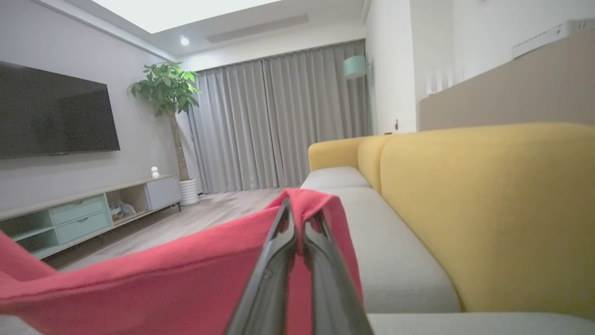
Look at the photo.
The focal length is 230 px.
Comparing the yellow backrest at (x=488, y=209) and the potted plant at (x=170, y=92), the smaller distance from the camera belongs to the yellow backrest.
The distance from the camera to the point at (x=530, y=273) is 43 cm.
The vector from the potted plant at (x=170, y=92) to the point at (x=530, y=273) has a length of 353 cm.
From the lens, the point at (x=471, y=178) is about 50 cm away.
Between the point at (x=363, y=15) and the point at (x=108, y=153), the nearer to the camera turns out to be the point at (x=108, y=153).
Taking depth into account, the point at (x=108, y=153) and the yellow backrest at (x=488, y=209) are 313 cm apart.
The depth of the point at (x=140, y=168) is 281 cm.
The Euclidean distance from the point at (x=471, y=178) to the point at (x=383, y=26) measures 238 cm.
